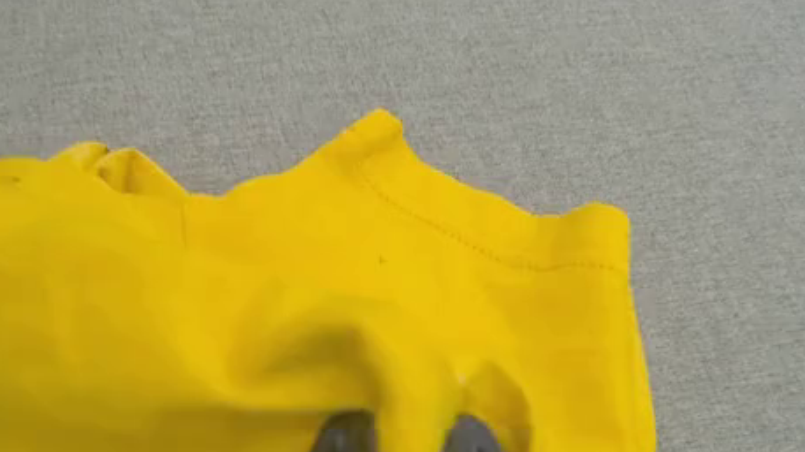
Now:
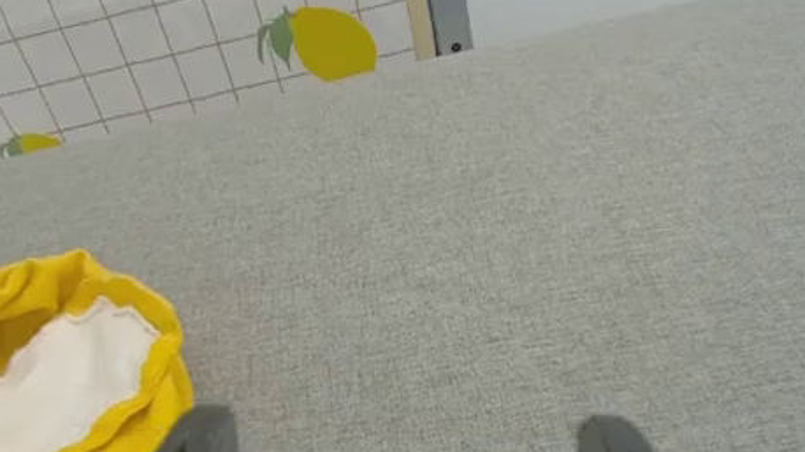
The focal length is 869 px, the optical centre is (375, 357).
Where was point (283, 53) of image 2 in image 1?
out of view
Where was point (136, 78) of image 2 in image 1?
out of view
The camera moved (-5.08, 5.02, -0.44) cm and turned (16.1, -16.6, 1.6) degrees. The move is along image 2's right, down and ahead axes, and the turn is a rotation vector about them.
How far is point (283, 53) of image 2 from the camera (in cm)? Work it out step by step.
In image 1: out of view, so can't triangulate
Depth by eye ≈ 88.2 cm
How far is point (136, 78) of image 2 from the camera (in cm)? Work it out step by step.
In image 1: out of view, so can't triangulate
Depth by eye ≈ 89.1 cm
